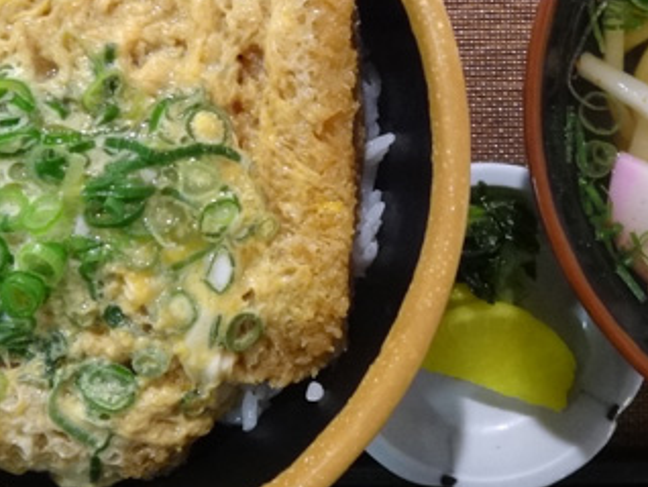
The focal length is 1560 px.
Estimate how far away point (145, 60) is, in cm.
35.5
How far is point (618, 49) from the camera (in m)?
0.41
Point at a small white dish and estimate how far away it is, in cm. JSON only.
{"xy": [506, 424], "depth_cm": 41.1}
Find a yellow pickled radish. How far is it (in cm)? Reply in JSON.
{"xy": [502, 351], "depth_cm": 40.3}
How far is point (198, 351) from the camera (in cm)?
34.7
